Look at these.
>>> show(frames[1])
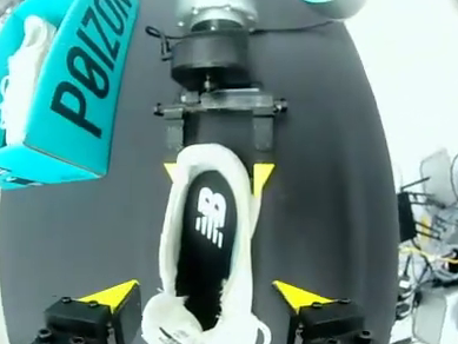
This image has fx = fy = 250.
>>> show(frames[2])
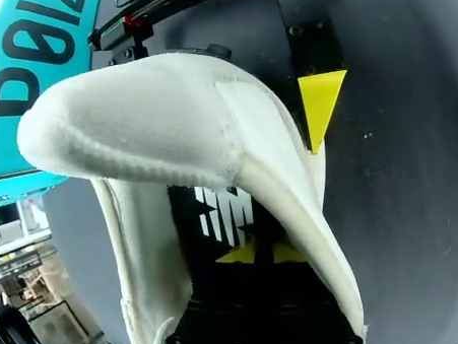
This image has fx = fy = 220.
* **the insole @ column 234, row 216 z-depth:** 106 millimeters
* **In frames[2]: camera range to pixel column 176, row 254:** 97 millimeters
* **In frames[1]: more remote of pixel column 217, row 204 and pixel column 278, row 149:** pixel column 278, row 149
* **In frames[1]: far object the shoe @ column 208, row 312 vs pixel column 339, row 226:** pixel column 339, row 226
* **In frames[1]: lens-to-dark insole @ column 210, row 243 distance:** 256 millimeters
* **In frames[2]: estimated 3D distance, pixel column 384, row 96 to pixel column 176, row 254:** 143 millimeters
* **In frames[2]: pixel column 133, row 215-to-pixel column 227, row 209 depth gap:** 32 millimeters
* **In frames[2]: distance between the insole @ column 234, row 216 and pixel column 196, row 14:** 151 millimeters
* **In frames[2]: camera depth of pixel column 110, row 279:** 239 millimeters
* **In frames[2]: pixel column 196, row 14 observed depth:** 135 millimeters
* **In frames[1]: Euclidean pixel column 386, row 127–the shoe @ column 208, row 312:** 1199 millimeters
